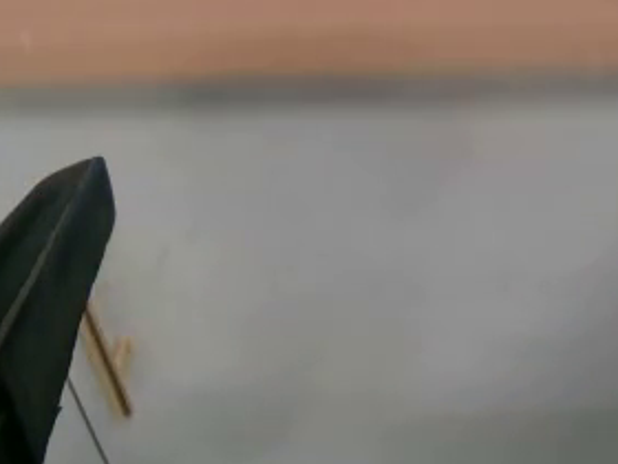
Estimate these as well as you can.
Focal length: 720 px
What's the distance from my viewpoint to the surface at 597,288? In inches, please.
Approx. 13.1 in.
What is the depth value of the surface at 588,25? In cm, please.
Approx. 22.6 cm.
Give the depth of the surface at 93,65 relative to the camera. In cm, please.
Approx. 23.5 cm.
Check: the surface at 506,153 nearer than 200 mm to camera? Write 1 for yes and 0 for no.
0
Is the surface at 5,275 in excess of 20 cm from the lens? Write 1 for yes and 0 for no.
0
